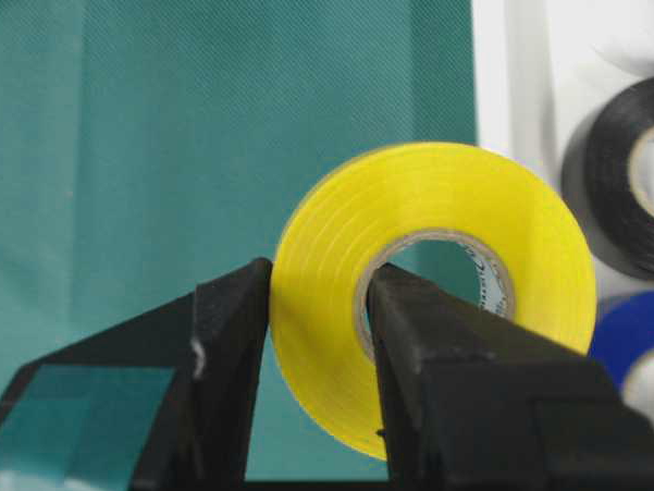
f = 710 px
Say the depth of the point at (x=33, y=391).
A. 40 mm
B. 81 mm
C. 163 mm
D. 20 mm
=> B.
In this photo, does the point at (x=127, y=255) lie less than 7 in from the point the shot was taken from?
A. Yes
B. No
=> B.
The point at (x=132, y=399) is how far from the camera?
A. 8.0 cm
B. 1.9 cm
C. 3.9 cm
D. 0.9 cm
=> A.
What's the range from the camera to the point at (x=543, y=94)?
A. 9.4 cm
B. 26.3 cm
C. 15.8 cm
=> B.
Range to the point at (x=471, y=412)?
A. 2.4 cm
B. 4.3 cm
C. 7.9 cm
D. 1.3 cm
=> C.
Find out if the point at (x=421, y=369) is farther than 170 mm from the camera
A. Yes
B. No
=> B.
